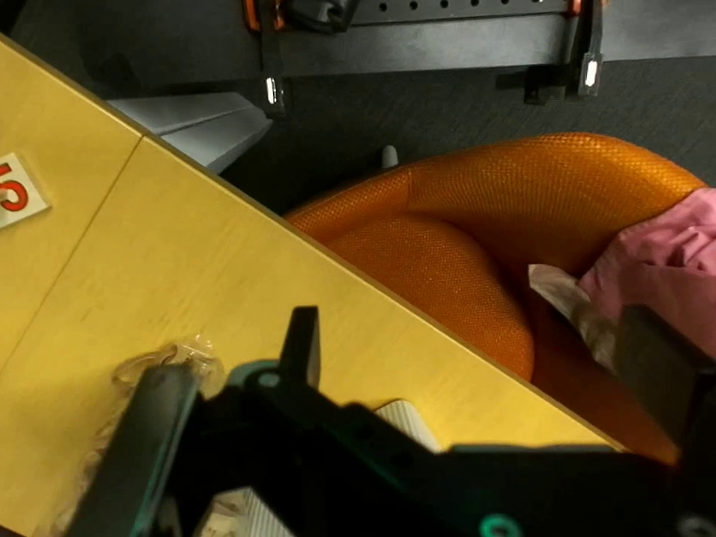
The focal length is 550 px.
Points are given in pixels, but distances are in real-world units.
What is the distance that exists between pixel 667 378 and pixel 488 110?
3.907 ft

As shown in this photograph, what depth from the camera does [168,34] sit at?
46.9 centimetres

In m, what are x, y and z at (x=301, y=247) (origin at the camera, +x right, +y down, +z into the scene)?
(-0.054, -0.021, 0.532)

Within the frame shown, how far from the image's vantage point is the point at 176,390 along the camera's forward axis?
0.109 meters

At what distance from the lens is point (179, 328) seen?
55.3cm

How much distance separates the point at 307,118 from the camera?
1240mm

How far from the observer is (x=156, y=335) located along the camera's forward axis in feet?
1.820

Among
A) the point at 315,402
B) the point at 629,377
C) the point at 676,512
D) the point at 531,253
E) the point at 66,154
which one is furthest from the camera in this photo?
the point at 531,253

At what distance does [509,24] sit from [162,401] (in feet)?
1.545

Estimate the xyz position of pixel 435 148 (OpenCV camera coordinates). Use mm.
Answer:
(179, -280, 1264)

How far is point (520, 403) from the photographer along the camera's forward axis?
23.02 inches

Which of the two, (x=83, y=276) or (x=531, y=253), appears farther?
(x=531, y=253)

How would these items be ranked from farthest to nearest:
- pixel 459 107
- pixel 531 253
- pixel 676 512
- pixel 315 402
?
pixel 459 107 > pixel 531 253 > pixel 315 402 > pixel 676 512

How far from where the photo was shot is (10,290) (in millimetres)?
533

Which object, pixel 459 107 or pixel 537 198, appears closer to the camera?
pixel 537 198

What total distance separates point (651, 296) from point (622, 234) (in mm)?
68

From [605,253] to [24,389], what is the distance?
62.6 centimetres

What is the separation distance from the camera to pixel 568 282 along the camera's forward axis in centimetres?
69.1

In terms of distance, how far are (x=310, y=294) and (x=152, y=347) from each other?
0.554 feet

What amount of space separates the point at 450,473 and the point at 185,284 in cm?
49.4

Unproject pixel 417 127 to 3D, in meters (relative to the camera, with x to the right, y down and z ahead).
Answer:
(0.136, -0.322, 1.248)

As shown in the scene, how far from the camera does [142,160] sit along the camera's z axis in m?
0.497

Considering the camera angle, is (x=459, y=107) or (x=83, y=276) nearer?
(x=83, y=276)
